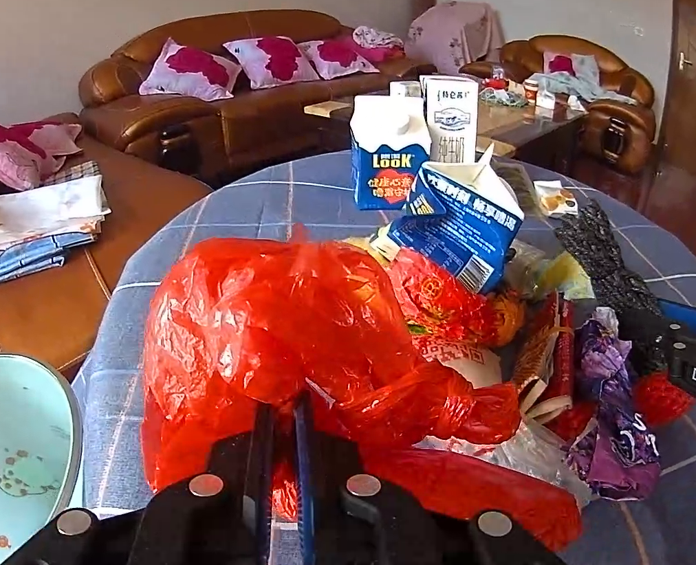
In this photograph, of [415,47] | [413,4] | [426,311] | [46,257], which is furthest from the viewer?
[413,4]

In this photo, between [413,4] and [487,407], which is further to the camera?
[413,4]

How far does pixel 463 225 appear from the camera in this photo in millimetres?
248

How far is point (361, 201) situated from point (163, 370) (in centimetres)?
34.2

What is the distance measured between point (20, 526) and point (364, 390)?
0.451 metres

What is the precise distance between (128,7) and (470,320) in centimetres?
283.8

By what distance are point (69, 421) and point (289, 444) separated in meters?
0.197

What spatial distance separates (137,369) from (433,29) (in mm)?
4016

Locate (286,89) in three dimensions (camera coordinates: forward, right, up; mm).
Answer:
(2158, -309, 1071)

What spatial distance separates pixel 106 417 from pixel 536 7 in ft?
14.303

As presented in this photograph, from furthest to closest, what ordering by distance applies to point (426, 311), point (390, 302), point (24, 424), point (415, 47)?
point (415, 47), point (24, 424), point (426, 311), point (390, 302)

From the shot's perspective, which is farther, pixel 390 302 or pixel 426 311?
pixel 426 311

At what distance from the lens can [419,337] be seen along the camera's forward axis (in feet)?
0.648

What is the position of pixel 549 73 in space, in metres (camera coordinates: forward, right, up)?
(2.659, 1.570, 1.548)

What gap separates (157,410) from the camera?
10.8 cm

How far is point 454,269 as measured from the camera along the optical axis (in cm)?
24.3

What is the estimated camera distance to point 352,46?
267.3 centimetres

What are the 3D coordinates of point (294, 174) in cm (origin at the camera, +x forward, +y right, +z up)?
(48.2, -6.1, 12.6)

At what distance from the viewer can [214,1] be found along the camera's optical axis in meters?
2.378

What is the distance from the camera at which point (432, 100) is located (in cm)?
39.2

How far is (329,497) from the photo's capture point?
0.245ft

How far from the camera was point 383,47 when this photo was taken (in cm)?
270.8

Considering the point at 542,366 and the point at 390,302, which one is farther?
the point at 542,366
